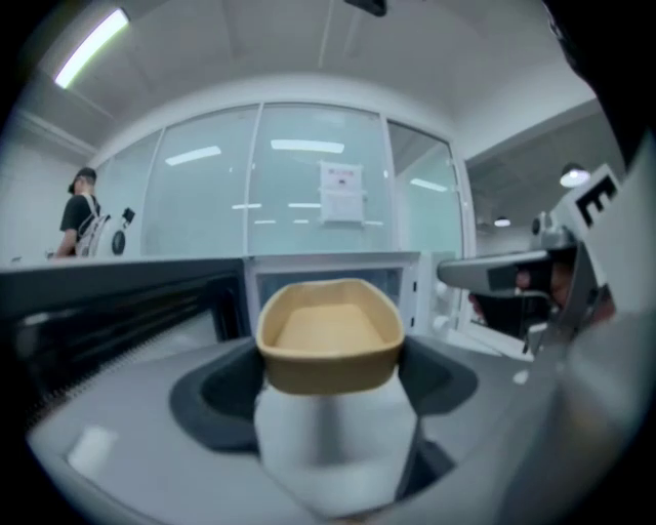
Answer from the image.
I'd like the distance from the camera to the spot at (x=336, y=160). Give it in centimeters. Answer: The spot at (x=336, y=160) is at a depth of 105.3cm.
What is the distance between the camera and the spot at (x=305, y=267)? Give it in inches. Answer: From where the picture was taken, the spot at (x=305, y=267) is about 9.9in away.
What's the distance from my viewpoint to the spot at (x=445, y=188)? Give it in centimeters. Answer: The camera is separated from the spot at (x=445, y=188) by 136.3cm.
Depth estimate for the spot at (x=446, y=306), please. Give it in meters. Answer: From the lens, the spot at (x=446, y=306) is about 0.275m away.
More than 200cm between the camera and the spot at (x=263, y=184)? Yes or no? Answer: No.
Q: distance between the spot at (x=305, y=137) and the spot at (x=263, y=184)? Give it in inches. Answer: The straight-line distance between the spot at (x=305, y=137) and the spot at (x=263, y=184) is 19.9in.
